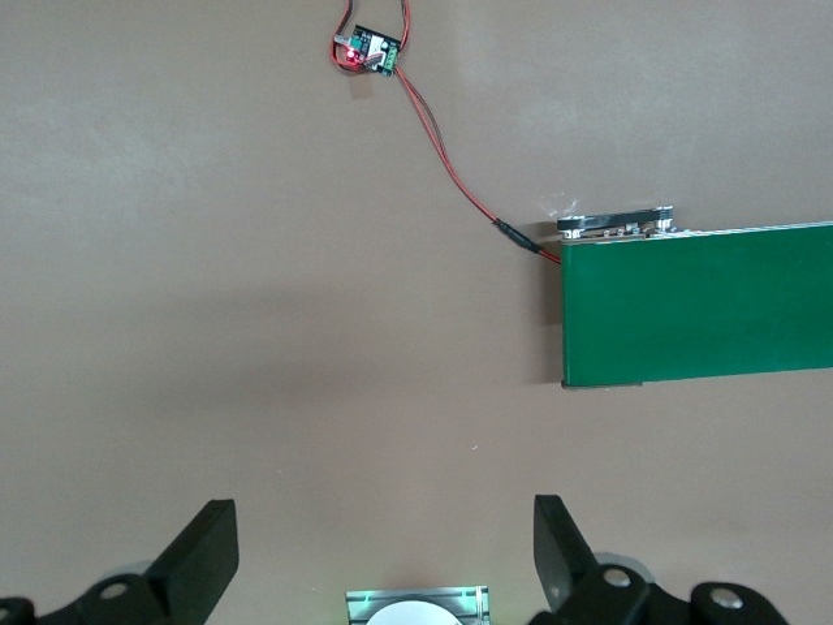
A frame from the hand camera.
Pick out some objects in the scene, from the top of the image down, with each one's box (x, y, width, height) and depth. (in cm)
- small circuit board: [348, 25, 53, 52]; 50.5 cm
- green rectangular box: [562, 221, 271, 166]; 50.2 cm

